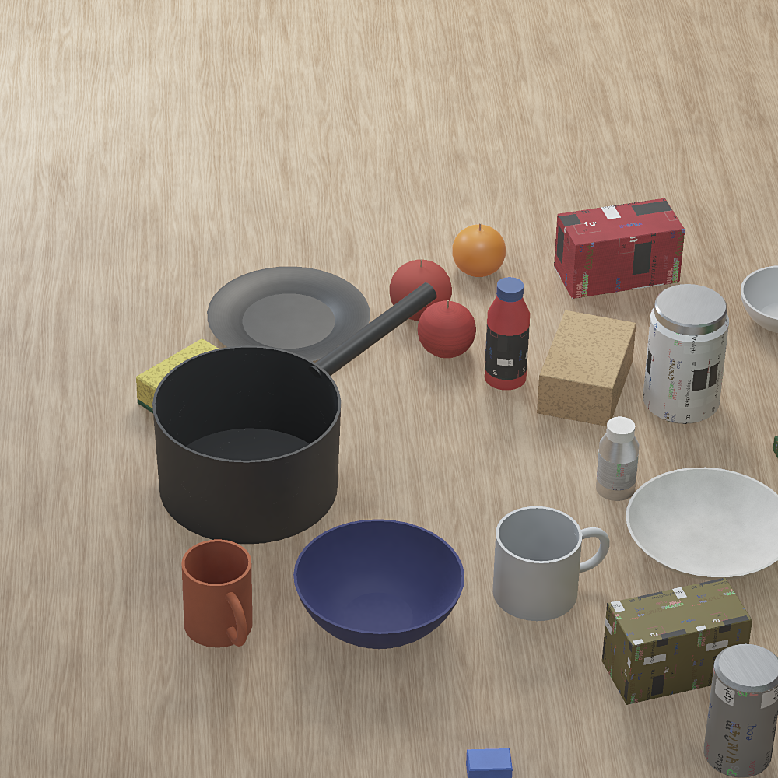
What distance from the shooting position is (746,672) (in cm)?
258.5

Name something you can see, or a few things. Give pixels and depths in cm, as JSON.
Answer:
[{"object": "pot", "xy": [257, 425], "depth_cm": 304.5}, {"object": "mug", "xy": [217, 594], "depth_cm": 273.0}]

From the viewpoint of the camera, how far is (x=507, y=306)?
3056mm

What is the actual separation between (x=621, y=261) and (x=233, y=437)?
0.534 m

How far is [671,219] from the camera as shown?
10.680 ft

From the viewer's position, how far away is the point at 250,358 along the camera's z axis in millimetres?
2991

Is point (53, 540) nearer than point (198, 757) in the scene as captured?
No

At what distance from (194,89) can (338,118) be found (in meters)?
0.201

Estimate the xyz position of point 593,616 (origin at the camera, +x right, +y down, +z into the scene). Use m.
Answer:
(0.210, 0.234, 2.822)

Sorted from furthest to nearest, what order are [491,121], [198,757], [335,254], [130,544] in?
[491,121] → [335,254] → [130,544] → [198,757]

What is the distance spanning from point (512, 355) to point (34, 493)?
0.558 metres

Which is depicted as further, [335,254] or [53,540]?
[335,254]

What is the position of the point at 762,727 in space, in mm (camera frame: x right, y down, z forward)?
(355, 321, 2602)

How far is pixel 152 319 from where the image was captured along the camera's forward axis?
3.212 m

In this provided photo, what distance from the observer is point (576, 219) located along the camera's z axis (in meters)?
3.251

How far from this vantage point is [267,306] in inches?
127.10

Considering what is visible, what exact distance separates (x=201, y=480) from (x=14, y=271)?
0.550 metres

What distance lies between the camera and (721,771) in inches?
104.02
